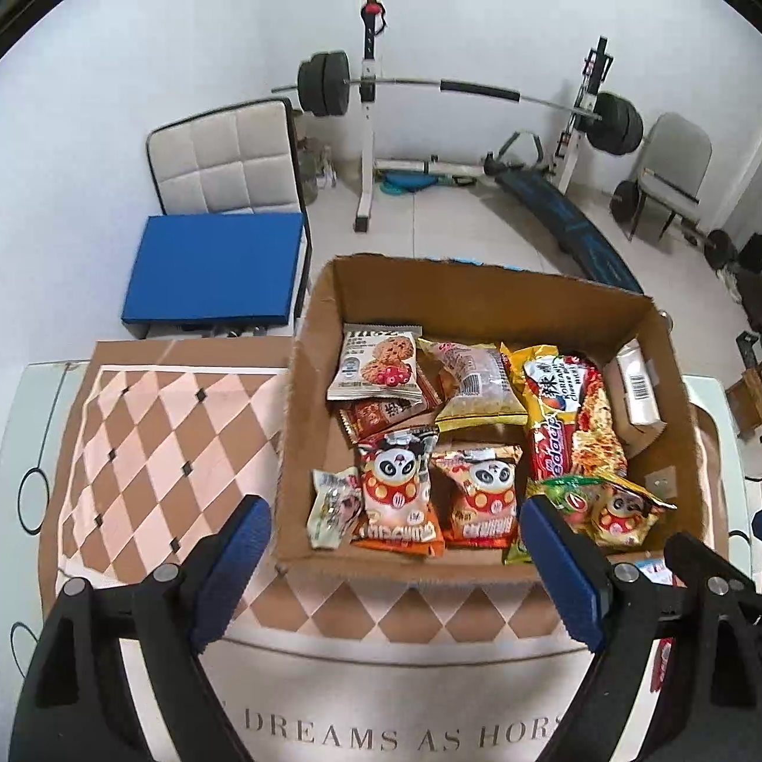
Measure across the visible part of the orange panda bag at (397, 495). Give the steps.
True span ≈ 10.5 cm
Opposite edges: (397, 429), (397, 551)
Span in the image = 551 − 429 = 122 px
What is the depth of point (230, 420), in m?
0.353
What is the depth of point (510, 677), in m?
0.247
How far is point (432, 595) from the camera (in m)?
0.286
